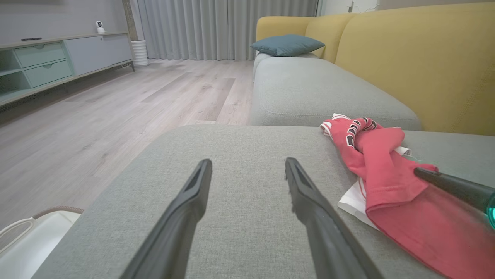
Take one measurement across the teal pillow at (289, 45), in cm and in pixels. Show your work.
Real span ≈ 63.6 cm
Edges: (251, 45), (324, 45)
Span in pixels = 324 - 251 = 73 px
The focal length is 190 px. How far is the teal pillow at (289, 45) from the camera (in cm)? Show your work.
Depth = focal length · real span / span in pixels = 190 · 63.6 / 73 = 165.5 cm
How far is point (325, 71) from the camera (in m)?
0.997
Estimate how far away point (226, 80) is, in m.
2.221
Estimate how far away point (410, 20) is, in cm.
73.0
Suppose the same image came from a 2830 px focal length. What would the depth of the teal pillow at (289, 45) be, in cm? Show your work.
Depth = focal length · real span / span in pixels = 2830 · 63.6 / 73 = 2465.6 cm
